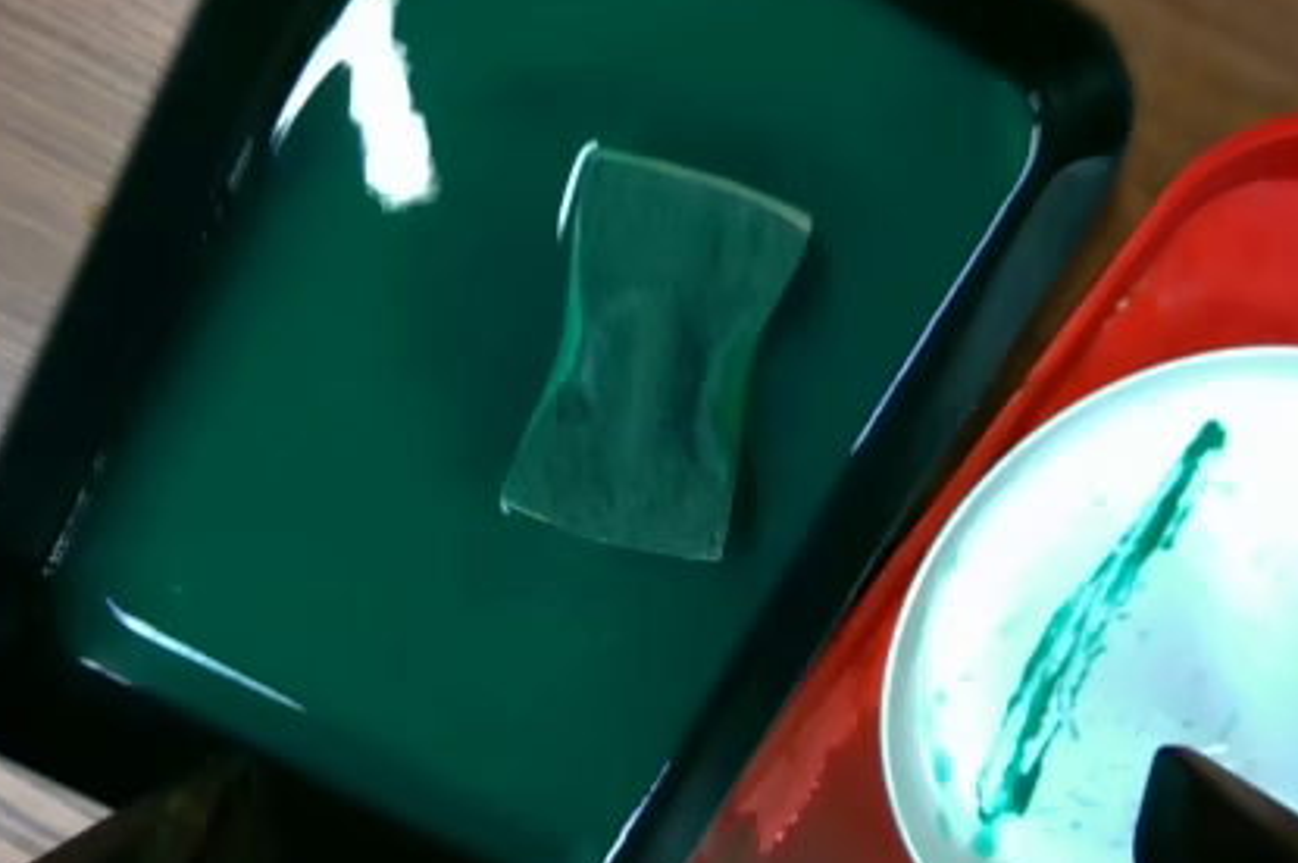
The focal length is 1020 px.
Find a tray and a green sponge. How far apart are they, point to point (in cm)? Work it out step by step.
Tray: pixel (245, 573), depth ≈ 27.0 cm
Green sponge: pixel (683, 242), depth ≈ 23.0 cm
Difference across the image ≈ 14.2 cm
Depth difference = 27.0 − 23.0 = 4.0 cm
Distance = √(difference across the image² + depth difference²) = √(14.2² + 4.0²) = 14.8 cm
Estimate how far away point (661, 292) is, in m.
0.233
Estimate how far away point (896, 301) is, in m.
0.261
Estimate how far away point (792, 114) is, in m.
0.252
